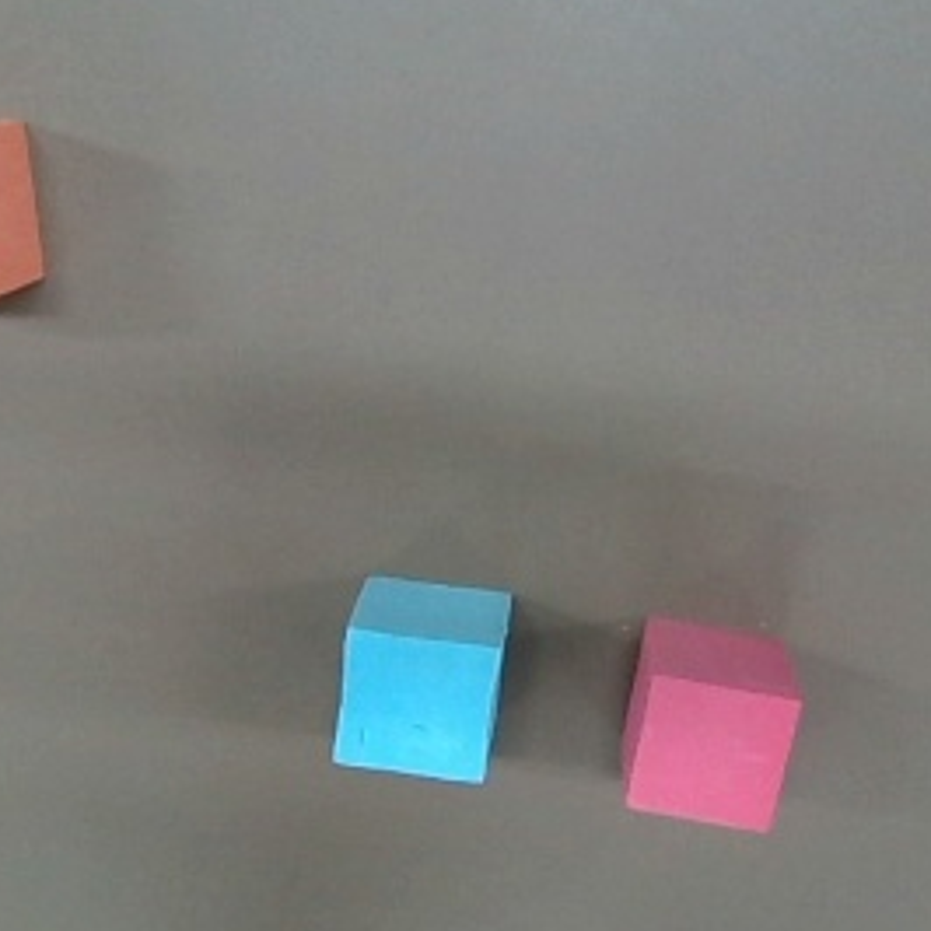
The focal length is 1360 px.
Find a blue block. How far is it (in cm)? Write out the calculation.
Location: (421, 666)
Edges: (408, 772), (433, 585)
Apparent size = √((433 - 408)² + (772 - 585)²) = 189 px
Physical size ≈ 7.7 cm
Depth = focal length × physical size / apparent size = 1360 × 7.7 / 189 = 55.4 cm
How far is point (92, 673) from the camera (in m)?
0.60
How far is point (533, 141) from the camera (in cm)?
52.5
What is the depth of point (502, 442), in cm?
56.0
